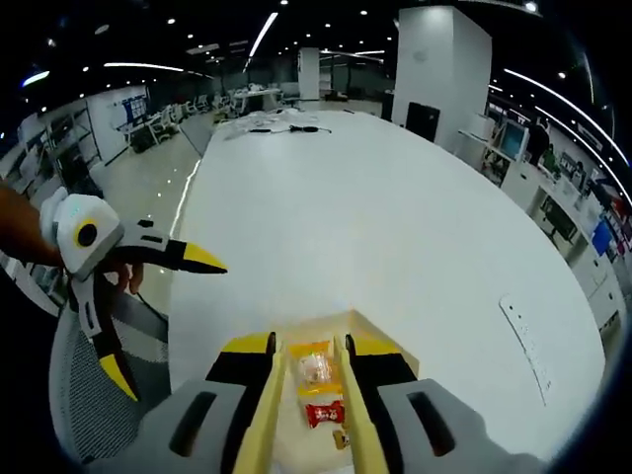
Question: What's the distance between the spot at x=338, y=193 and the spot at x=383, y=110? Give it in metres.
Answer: about 3.272 metres

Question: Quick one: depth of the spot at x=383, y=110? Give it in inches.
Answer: about 110.3 inches

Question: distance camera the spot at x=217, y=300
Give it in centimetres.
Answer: about 29.9 centimetres

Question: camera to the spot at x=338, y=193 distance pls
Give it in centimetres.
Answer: about 51.7 centimetres

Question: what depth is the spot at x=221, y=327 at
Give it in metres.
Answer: about 0.268 metres

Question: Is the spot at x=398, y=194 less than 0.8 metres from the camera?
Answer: yes

